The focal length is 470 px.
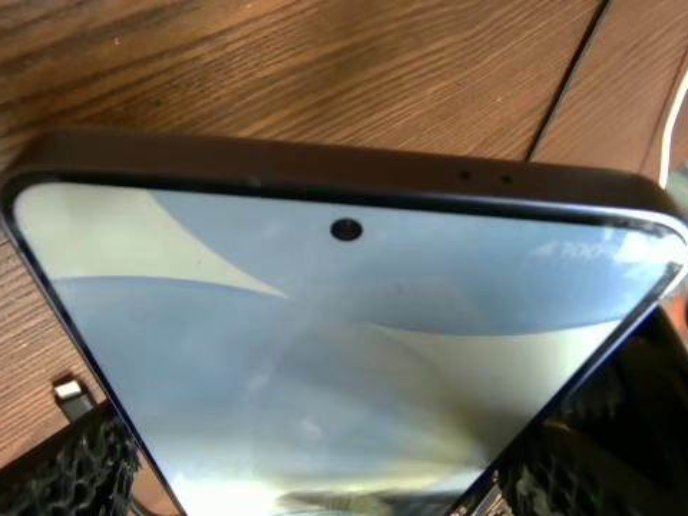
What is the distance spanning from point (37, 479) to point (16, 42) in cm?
10.2

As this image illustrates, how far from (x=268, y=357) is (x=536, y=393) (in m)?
0.044

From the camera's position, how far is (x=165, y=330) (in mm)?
66

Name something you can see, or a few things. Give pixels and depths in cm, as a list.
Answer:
- phone (346, 330): 6.6 cm

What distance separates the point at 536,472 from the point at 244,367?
57mm

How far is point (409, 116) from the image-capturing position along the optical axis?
21.6cm

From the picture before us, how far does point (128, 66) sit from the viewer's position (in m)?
0.128

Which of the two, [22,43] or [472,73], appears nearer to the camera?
[22,43]

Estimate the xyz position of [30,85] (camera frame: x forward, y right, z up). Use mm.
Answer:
(116, -80, 44)

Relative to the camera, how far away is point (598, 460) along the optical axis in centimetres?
7.0

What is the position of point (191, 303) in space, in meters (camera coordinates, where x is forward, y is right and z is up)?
(0.062, -0.021, -0.006)

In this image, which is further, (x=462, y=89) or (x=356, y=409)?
(x=462, y=89)

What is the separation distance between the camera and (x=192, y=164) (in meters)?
0.051

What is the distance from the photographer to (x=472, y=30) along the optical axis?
0.688 ft

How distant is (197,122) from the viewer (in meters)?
0.151

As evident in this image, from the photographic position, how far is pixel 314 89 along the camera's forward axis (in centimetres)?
17.3

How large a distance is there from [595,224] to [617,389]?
0.307ft

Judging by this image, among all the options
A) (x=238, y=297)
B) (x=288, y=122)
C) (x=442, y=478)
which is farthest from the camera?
(x=288, y=122)
